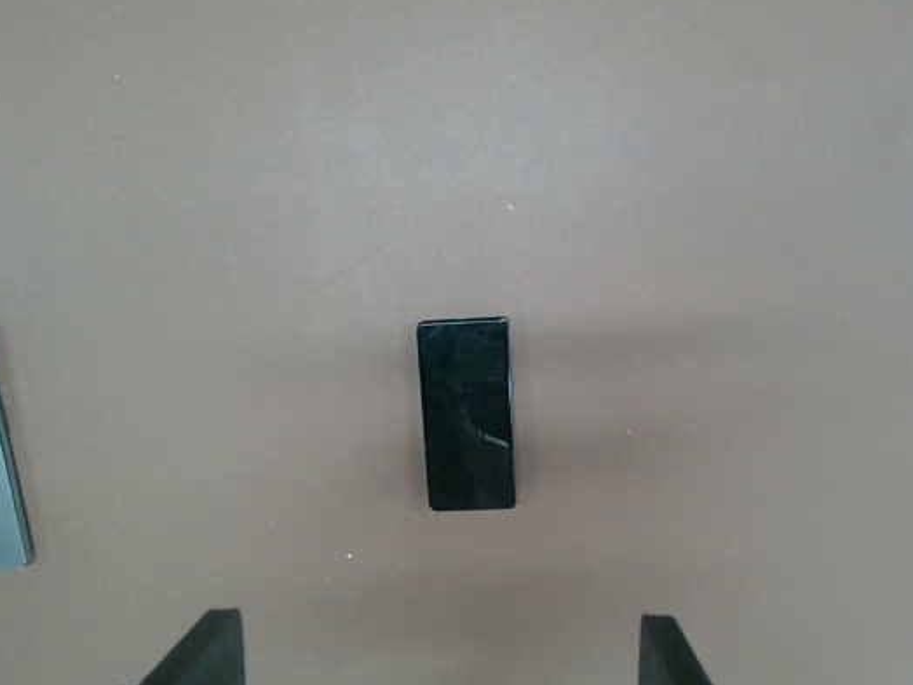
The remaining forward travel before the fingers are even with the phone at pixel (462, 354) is 0.370 m.
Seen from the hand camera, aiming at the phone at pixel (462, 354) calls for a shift up.
